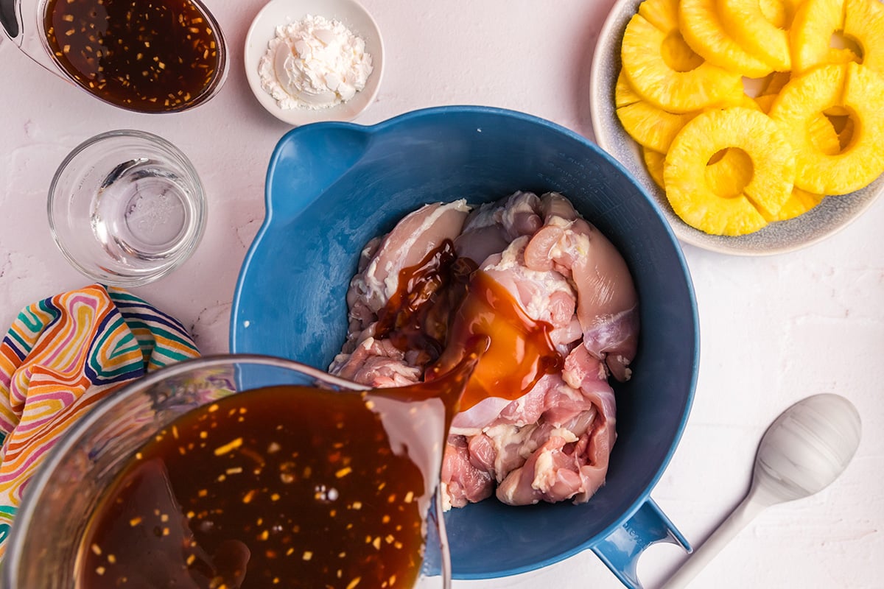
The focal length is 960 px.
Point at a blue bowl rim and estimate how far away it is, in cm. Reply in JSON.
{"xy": [607, 158], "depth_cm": 53.7}
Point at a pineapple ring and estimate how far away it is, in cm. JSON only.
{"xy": [651, 118], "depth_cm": 63.1}
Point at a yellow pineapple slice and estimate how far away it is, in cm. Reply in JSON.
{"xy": [756, 190], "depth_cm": 62.2}
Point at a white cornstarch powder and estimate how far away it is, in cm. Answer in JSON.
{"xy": [314, 63], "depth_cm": 61.5}
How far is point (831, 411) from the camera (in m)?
0.643
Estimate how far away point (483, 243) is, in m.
0.610
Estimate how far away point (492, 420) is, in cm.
58.4
